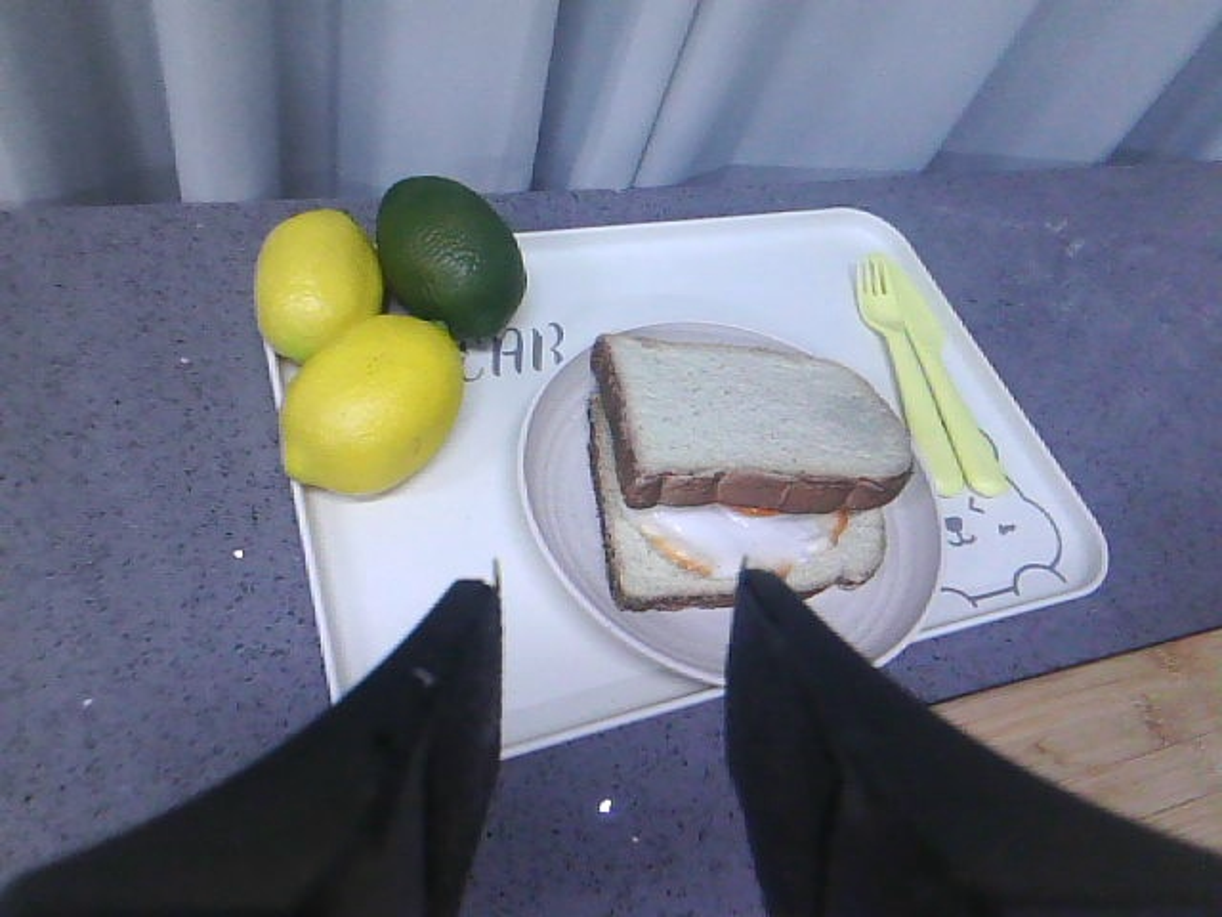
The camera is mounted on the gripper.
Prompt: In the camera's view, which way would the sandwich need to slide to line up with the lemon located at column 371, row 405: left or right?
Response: Left.

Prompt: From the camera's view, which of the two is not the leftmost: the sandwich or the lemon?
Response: The sandwich.

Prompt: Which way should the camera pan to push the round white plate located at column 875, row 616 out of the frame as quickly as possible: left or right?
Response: Left.

